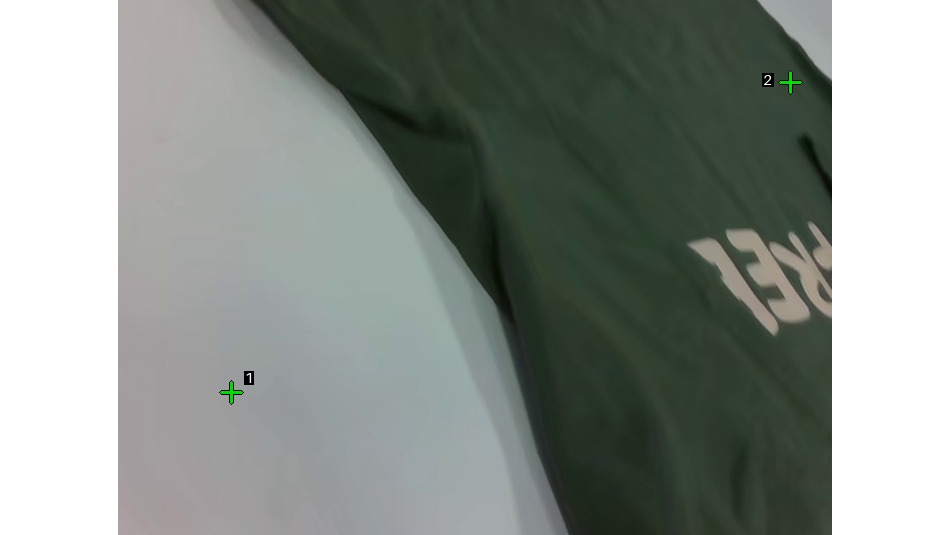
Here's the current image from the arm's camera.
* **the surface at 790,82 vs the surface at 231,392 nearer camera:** surface at 231,392
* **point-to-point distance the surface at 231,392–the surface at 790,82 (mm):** 504
